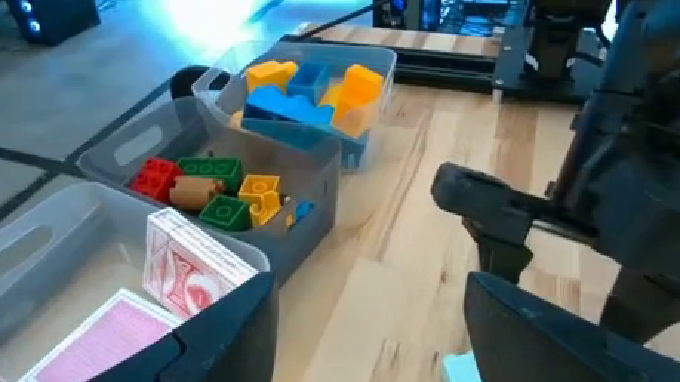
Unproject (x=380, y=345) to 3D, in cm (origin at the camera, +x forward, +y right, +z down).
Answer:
(33.9, 2.9, 11.1)

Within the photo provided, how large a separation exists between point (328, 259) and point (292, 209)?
0.07 meters

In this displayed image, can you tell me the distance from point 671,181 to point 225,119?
1.286 feet

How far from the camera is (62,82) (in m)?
2.81

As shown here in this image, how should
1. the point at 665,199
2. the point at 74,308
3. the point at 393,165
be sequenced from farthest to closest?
1. the point at 393,165
2. the point at 74,308
3. the point at 665,199

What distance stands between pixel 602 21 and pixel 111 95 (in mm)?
2630

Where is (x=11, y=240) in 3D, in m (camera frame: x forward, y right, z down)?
(0.335, -0.235, 0.035)

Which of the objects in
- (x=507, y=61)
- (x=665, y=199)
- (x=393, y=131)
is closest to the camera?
(x=665, y=199)

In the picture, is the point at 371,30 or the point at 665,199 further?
the point at 371,30

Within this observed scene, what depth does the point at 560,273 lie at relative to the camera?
0.39 meters

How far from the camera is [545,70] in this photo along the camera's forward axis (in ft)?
1.93

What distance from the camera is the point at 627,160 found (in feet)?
0.73

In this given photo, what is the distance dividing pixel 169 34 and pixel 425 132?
125.46 inches

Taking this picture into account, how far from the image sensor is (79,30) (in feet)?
11.33

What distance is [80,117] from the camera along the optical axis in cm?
245.1

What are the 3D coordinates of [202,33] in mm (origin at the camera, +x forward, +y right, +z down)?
(3288, -937, -1070)

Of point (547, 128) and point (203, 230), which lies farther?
point (547, 128)

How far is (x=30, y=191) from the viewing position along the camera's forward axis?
1.96 metres

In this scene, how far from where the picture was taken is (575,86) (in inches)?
22.94

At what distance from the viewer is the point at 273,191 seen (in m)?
0.44

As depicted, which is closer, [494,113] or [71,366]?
[71,366]

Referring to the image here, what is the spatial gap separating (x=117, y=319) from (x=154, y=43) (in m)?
3.24

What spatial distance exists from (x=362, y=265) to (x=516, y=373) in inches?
12.58
